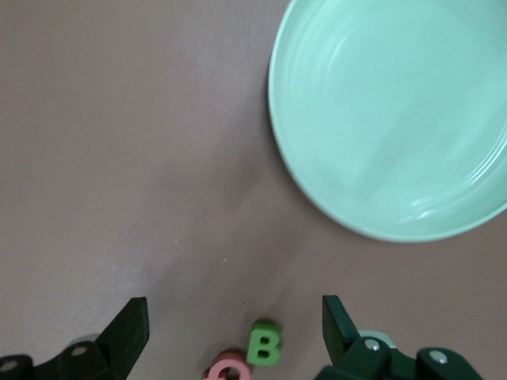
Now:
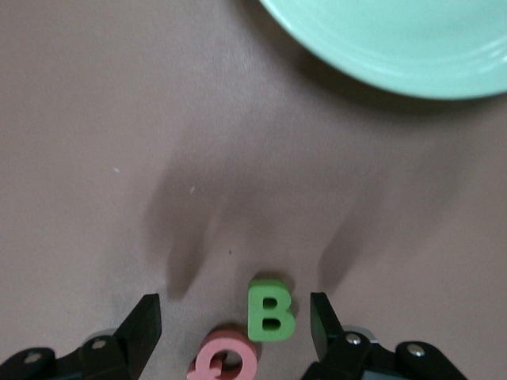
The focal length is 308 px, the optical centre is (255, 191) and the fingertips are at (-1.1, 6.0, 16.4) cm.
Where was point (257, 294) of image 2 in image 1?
[257, 334]
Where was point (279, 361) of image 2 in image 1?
[264, 378]
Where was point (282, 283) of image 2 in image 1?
[275, 328]
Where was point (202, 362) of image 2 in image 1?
[213, 373]
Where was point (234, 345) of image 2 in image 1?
[237, 364]
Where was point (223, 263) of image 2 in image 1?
[236, 309]
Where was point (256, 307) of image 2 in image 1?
[255, 342]
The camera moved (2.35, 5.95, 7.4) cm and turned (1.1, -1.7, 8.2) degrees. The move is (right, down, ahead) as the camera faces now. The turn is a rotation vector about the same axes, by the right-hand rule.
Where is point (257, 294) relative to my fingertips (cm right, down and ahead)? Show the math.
In image 1: (257, 334)
Lens distortion: small
With the camera's turn undone = (257, 334) rotated by (-1.1, 1.7, -8.2) degrees = (287, 339)
Shift in y = 339 − 294 = 45 px
Pixels from centre = 339 − 191 = 148 px
Depth = (focal length × move down − pixels from centre × move ahead) ÷ shift = (308 × 5.95 − 148 × 7.4) ÷ 45 = (1832.6 − 1095.2) ÷ 45 = 737.4 ÷ 45 = 16.4 cm
Right of the camera = (x − centre x) × depth ÷ focal length = (257 − 255) × 16.4 ÷ 308 = 0.1 cm
Down from the camera = (y − centre y) × depth ÷ focal length = (294 − 191) × 16.4 ÷ 308 = 5.5 cm
Offset = (right, down, depth) − fingertips = (0.1, 5.5, 16.4) − (-1.1, 6.0, 16.4) = (1.2, -0.5, 0.0) cm
Between the fingers? yes
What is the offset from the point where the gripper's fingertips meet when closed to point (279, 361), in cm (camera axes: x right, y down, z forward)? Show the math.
In image 1: (264, 378)
Lens distortion: small
With the camera's turn undone = (264, 378) rotated by (-1.1, 1.7, -8.2) degrees = (301, 383)
Shift in x = 301 − 279 = 22 px
Pixels from centre = 301 − 255 = 46 px
Depth = (focal length × move right − pixels from centre × move ahead) ÷ shift = (308 × 2.35 − 46 × 7.4) ÷ 22 = (723.8 − 340.4) ÷ 22 = 383.4 ÷ 22 = 17.4 cm
Right of the camera = (x − centre x) × depth ÷ focal length = (279 − 255) × 17.4 ÷ 308 = 1.4 cm
Down from the camera = (y − centre y) × depth ÷ focal length = (361 − 191) × 17.4 ÷ 308 = 9.6 cm
Offset = (right, down, depth) − fingertips = (1.4, 9.6, 17.4) − (-1.1, 6.0, 16.4) = (2.5, 3.6, 1.0) cm
Between the fingers? no
